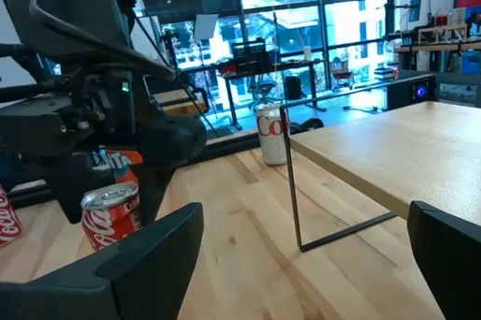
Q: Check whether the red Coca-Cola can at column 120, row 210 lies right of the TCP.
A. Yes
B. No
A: B. No
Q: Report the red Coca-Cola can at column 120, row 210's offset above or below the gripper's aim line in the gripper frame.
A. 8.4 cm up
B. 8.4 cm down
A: B. 8.4 cm down
